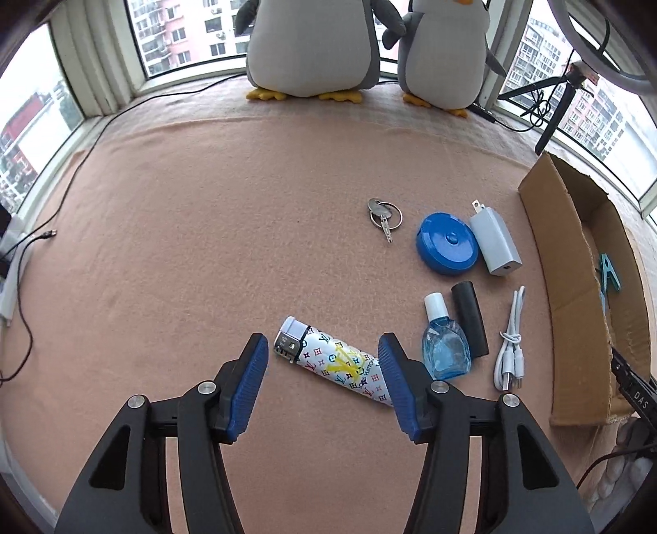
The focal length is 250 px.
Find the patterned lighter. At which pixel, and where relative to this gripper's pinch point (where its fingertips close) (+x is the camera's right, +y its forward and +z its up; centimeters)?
(335, 362), offset (0.6, -0.4, -1.2)

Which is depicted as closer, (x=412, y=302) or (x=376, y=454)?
(x=376, y=454)

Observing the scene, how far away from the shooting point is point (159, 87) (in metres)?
0.310

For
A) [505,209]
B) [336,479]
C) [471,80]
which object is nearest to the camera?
[336,479]

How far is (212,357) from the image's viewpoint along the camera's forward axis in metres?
0.137

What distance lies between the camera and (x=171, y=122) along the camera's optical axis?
0.252 metres

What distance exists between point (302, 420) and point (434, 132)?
0.313 m

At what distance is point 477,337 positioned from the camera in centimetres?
13.3

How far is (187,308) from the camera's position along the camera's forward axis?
0.150 metres

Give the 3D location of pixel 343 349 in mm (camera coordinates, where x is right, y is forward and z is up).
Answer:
(11, 131, -41)

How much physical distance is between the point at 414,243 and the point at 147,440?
7.36 inches

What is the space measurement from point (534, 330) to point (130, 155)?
0.462 meters

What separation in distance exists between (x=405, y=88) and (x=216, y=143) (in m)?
0.262

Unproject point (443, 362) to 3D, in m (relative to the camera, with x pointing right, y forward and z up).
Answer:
(0.068, 0.126, -0.051)

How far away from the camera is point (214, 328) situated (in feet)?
0.476

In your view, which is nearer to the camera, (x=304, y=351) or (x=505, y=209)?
(x=304, y=351)

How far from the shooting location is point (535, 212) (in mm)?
179

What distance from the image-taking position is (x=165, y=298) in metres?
0.151
